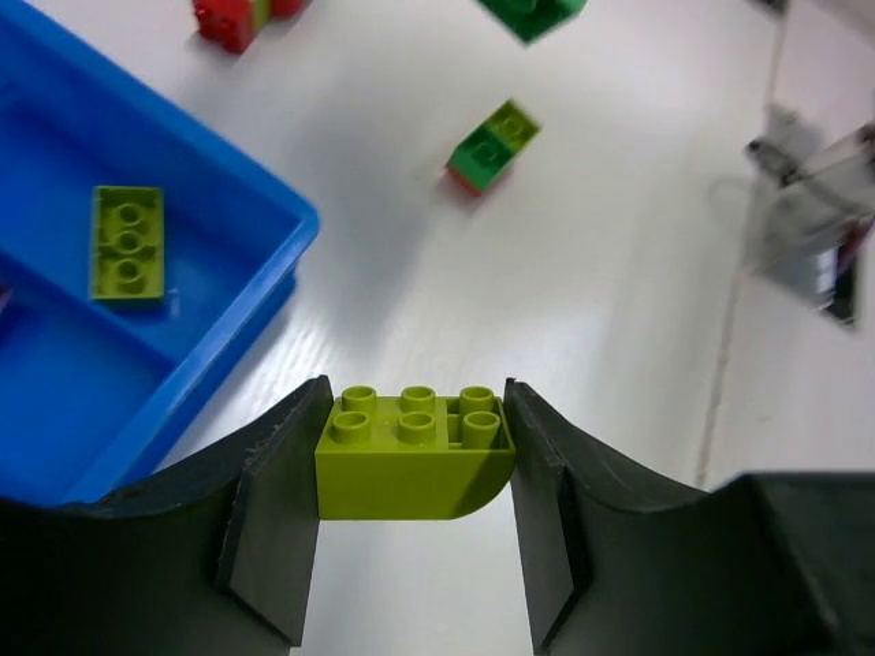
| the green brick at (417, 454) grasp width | 0.046 meters |
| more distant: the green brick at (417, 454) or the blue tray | the blue tray |
